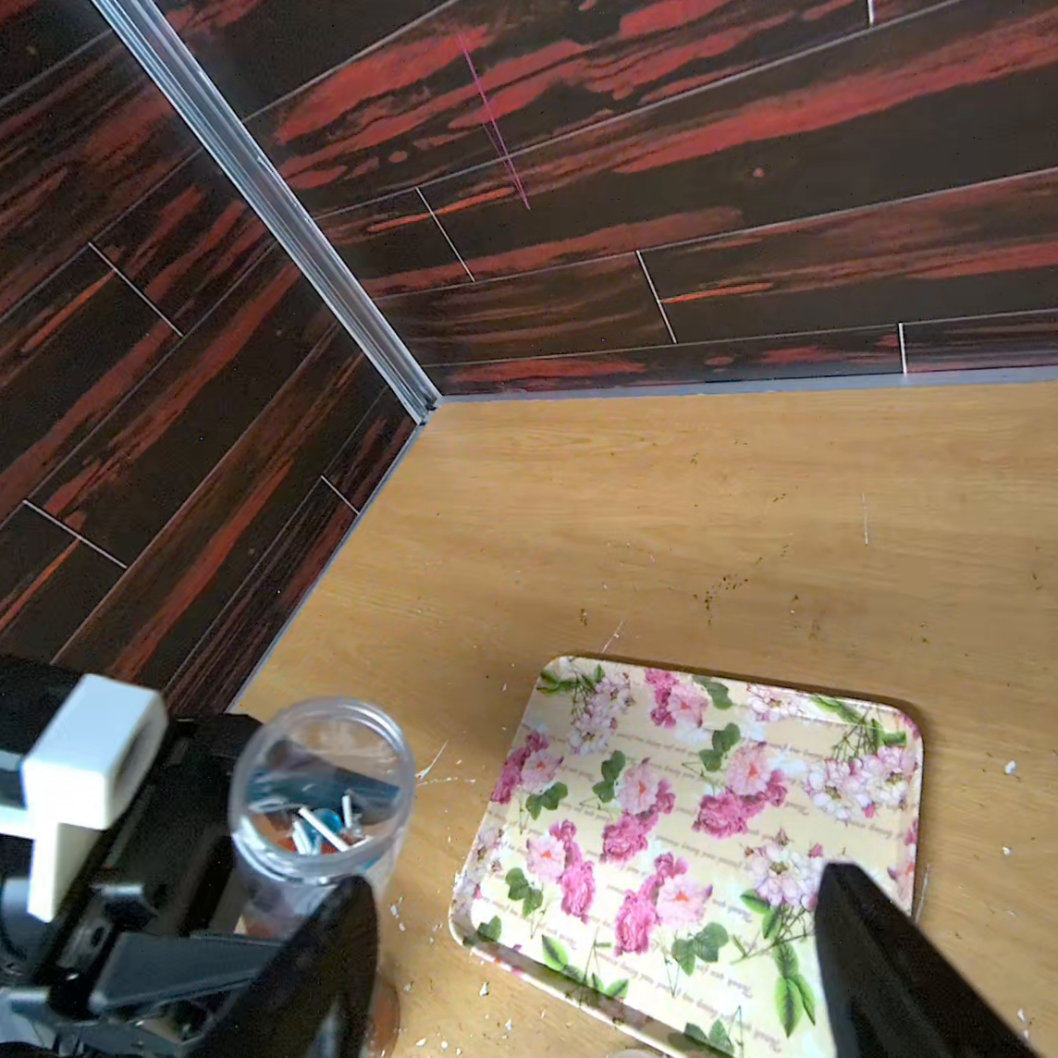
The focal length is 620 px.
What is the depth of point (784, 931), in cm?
36.2
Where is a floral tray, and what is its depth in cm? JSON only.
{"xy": [681, 795], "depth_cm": 43.2}
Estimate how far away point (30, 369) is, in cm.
60.7
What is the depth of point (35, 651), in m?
0.634
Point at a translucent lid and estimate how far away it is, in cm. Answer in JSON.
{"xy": [324, 768], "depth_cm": 19.5}
